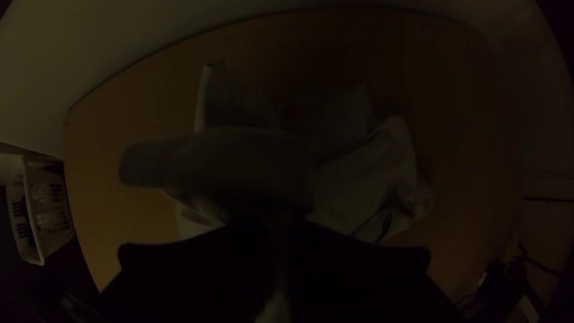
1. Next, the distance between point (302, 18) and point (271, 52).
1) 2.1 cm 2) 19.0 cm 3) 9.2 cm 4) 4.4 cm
3) 9.2 cm
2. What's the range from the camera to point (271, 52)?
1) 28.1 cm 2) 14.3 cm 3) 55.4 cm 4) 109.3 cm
1) 28.1 cm
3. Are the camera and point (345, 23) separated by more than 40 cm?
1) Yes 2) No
2) No
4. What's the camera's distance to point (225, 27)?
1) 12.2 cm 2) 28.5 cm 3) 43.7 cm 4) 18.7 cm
2) 28.5 cm
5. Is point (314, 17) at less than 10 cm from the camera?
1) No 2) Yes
1) No
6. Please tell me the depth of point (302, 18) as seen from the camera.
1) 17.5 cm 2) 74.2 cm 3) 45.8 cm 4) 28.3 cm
4) 28.3 cm
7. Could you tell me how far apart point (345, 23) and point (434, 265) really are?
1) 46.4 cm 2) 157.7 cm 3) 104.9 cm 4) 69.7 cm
1) 46.4 cm
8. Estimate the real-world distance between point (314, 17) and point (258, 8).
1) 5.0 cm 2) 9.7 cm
2) 9.7 cm
